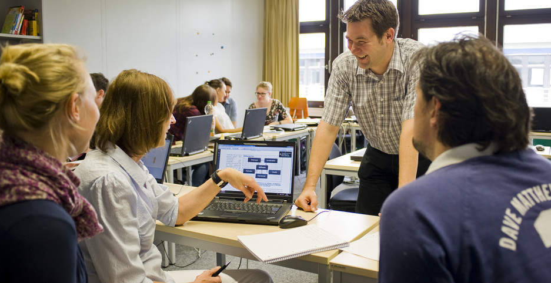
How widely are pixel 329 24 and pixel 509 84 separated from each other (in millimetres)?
7677

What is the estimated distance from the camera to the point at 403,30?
7.70 m

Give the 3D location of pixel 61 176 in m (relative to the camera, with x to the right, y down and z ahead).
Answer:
(-0.40, 0.07, 0.89)

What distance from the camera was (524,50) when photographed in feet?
23.3

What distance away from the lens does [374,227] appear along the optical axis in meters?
1.75

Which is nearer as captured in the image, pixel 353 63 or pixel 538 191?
pixel 538 191

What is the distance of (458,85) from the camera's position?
78 cm

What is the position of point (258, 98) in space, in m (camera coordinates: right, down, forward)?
(-0.23, -0.57, 6.26)

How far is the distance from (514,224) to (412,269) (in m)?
0.17

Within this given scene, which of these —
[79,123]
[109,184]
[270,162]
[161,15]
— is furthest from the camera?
[161,15]

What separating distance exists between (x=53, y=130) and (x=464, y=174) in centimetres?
76

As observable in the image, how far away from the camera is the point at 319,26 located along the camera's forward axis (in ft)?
27.2

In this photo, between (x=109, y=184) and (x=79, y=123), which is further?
(x=109, y=184)

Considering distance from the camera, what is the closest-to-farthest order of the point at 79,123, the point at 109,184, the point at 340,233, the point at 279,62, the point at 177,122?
the point at 79,123 < the point at 109,184 < the point at 340,233 < the point at 177,122 < the point at 279,62

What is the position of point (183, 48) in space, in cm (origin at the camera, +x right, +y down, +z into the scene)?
(-131, -133, 671)

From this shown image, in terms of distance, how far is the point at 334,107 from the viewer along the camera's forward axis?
2160 millimetres

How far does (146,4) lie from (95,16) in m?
0.90

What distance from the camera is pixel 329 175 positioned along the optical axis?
3.39 metres

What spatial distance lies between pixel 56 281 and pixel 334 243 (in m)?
0.90

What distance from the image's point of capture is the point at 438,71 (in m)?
0.81

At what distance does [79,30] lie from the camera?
5158mm

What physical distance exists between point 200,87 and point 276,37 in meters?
4.22

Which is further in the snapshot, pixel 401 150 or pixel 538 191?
pixel 401 150
